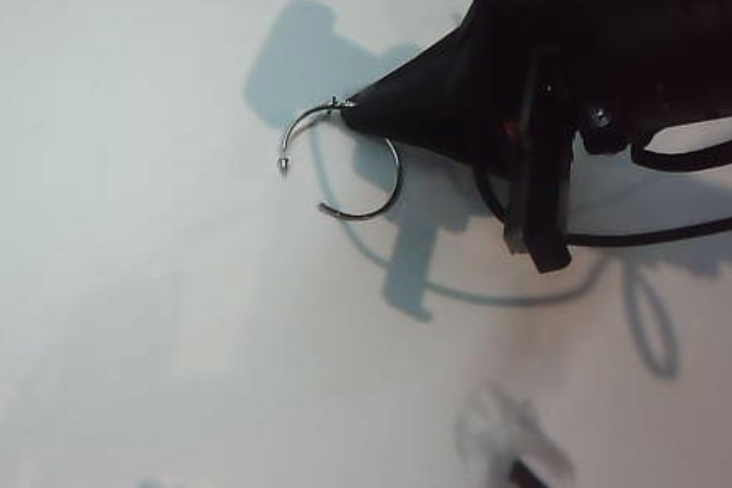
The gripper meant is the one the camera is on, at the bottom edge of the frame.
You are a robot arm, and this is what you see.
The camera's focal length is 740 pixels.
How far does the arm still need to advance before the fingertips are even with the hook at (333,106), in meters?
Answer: About 0.241 m.
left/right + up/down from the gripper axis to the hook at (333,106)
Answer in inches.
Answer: It's 1.5 in to the right and 2.2 in down in the gripper's frame.
